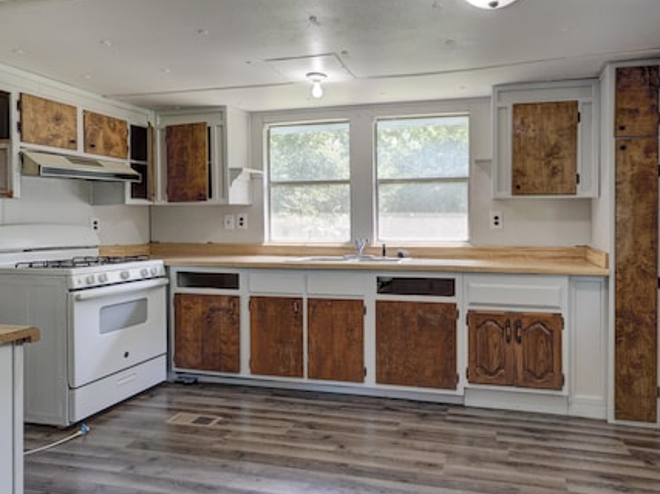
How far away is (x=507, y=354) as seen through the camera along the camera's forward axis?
2983mm

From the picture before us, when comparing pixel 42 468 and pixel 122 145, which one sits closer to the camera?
pixel 42 468

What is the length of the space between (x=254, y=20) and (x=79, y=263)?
2.13 meters

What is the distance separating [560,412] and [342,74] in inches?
107

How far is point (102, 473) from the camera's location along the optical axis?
2546mm

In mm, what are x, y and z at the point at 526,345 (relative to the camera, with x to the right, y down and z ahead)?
(1308, 652, 2941)

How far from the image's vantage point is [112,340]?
3.38 meters

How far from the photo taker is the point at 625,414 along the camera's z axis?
271cm

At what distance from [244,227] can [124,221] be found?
1040 mm

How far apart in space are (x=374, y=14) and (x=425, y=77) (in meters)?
1.06

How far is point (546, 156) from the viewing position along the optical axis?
313cm

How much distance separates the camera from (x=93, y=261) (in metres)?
3.60

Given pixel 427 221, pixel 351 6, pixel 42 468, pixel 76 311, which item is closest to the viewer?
pixel 351 6

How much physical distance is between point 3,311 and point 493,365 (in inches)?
126

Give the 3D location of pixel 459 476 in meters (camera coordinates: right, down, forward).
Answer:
(0.65, 1.14, 2.26)

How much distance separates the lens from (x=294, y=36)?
256 cm

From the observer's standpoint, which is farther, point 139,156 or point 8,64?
point 139,156

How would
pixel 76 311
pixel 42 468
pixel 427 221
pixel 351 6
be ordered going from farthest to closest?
1. pixel 427 221
2. pixel 76 311
3. pixel 42 468
4. pixel 351 6

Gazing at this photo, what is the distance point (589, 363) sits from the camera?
9.32ft

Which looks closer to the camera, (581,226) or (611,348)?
(611,348)

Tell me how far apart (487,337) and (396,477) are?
1.17m

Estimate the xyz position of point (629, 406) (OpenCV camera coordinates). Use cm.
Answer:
(188, 100, 270)

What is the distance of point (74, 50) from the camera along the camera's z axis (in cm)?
289
